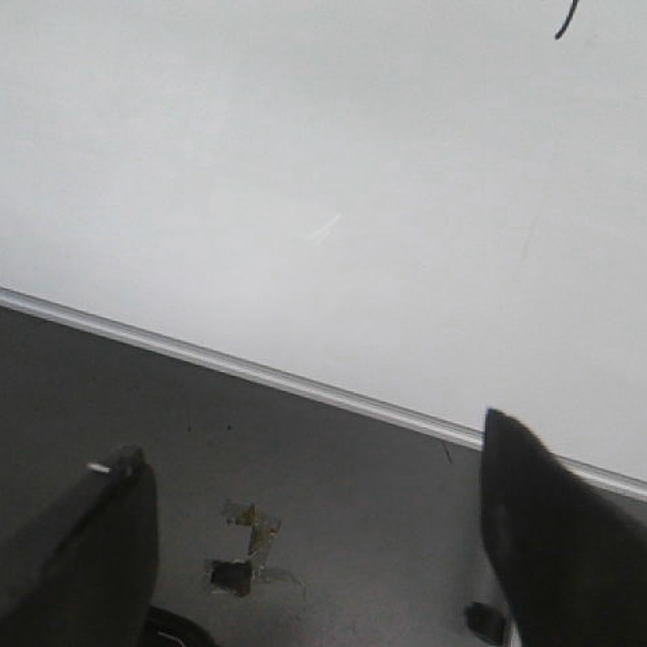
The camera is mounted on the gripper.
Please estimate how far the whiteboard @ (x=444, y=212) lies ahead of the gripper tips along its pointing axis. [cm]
27.7cm.
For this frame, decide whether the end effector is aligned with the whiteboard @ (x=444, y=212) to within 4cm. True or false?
False.
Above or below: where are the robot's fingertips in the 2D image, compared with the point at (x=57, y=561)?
Above.
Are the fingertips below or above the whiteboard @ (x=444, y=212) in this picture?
Below.
